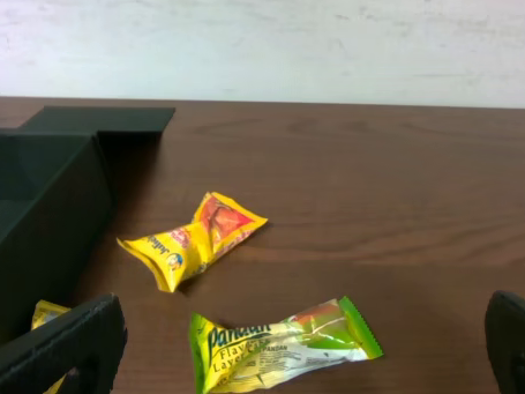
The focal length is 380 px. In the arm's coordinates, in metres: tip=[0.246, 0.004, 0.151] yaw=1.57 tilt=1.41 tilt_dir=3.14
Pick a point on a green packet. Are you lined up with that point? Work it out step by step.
Green packet: at (252, 357)
Going straight down, the gripper lands: below the picture
Offset right in the picture ≈ -0.029 m
Offset up in the picture ≈ 0.073 m
Picture right, in the arm's axes = (cos(yaw), sin(yaw)) = (cos(1.57), sin(1.57)) = (0.001, 1.000)
Picture up, in the arm's axes = (-sin(yaw), cos(yaw)) = (-1.000, 0.001)
Move = offset right × picture right + offset up × picture up = -0.029 × (0.001, 1.000) + 0.073 × (-1.000, 0.001) = (-0.073, -0.029) m
Target = tip + move = (0.246, 0.004) + (-0.073, -0.029) = (0.173, -0.025) m
Length of the move = √((-0.073)² + (-0.029)²) = 0.079 m
Lined up (within 0.02 m)? 0.079 ≥ 0.02, so no
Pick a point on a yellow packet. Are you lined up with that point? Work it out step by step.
Yellow packet: at (178, 253)
Going straight down, the gripper lands: below the picture
Offset right in the picture ≈ -0.094 m
Offset up in the picture ≈ 0.149 m
Picture right, in the arm's axes = (cos(yaw), sin(yaw)) = (cos(1.57), sin(1.57)) = (0.001, 1.000)
Picture up, in the arm's axes = (-sin(yaw), cos(yaw)) = (-1.000, 0.001)
Move = offset right × picture right + offset up × picture up = -0.094 × (0.001, 1.000) + 0.149 × (-1.000, 0.001) = (-0.149, -0.094) m
Target = tip + move = (0.246, 0.004) + (-0.149, -0.094) = (0.097, -0.090) m
Length of the move = √((-0.149)² + (-0.094)²) = 0.176 m
Lined up (within 0.02 m)? 0.176 ≥ 0.02, so no
